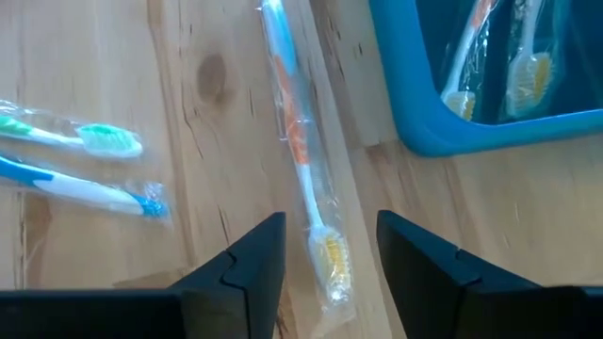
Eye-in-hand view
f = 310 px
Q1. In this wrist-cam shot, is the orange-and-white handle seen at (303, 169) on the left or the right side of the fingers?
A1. left

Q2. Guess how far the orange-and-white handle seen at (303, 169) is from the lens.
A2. 15.6 centimeters

